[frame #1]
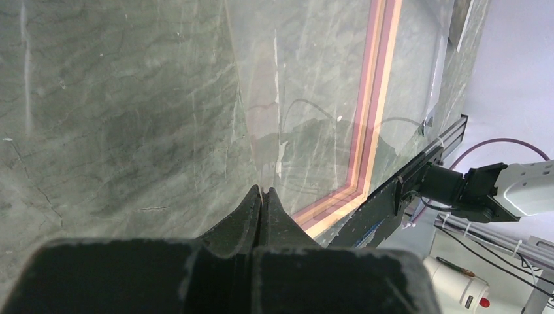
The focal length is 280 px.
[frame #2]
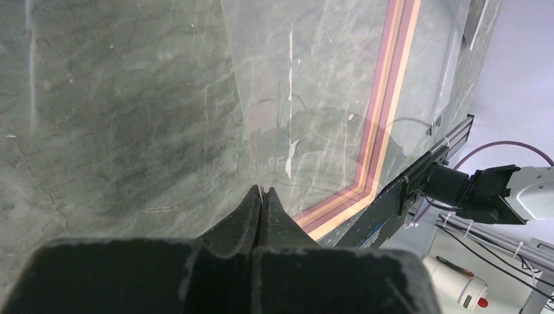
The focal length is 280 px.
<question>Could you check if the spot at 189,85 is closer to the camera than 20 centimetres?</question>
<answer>yes</answer>
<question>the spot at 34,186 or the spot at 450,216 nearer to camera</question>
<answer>the spot at 34,186</answer>
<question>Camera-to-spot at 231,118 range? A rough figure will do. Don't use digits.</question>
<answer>seventeen centimetres</answer>
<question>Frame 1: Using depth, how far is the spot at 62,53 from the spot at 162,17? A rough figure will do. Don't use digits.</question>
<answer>five centimetres</answer>
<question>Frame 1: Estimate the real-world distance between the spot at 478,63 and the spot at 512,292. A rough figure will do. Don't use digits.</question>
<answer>fifty-nine centimetres</answer>
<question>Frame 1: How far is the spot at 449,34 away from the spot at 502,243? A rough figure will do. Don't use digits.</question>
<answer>fifty-nine centimetres</answer>
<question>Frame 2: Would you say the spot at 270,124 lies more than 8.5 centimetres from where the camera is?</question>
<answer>yes</answer>
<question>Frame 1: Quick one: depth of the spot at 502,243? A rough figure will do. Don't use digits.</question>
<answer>seventy-one centimetres</answer>
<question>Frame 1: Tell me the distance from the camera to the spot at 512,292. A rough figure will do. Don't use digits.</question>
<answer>seventy-three centimetres</answer>
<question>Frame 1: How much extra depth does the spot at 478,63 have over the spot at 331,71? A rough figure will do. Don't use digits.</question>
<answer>thirty-eight centimetres</answer>
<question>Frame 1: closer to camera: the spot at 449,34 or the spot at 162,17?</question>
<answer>the spot at 162,17</answer>
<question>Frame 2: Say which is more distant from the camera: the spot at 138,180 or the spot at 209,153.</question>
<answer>the spot at 209,153</answer>
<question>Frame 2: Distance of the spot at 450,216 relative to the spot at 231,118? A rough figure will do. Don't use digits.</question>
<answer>eighty-three centimetres</answer>
